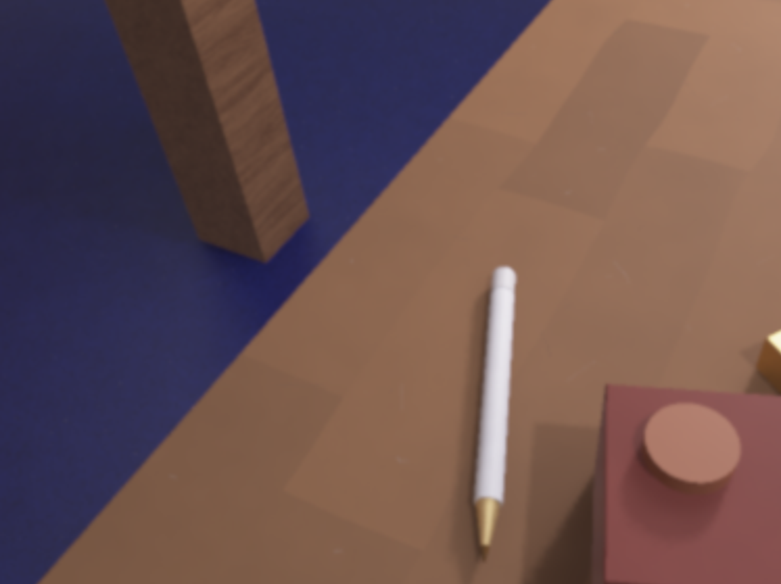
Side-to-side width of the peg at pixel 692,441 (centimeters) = 2.5
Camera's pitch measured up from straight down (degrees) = 44
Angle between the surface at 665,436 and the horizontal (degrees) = 0
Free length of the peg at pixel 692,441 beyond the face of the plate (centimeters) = 0.6
